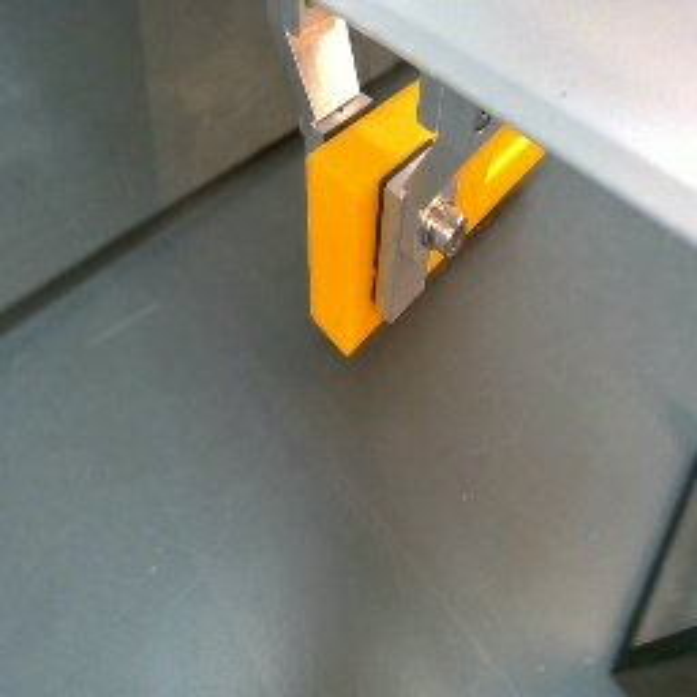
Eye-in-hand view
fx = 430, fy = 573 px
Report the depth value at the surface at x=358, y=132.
Around 12.8 centimeters.

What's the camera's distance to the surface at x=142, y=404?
Around 15.6 centimeters.

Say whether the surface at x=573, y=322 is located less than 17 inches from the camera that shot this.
Yes.

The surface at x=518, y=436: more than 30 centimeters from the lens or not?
No.

